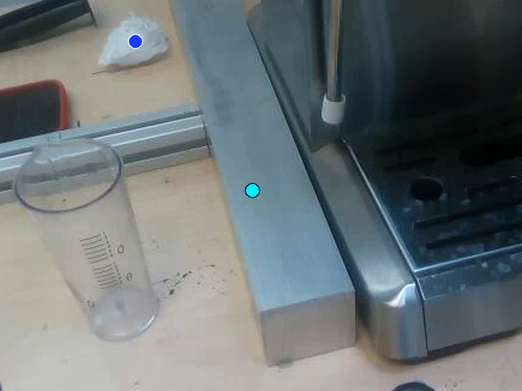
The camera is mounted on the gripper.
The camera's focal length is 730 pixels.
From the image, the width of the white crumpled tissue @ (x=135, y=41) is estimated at 51 mm.
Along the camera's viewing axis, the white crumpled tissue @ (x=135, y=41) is 605 mm out.
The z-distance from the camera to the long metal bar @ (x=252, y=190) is 426 mm.
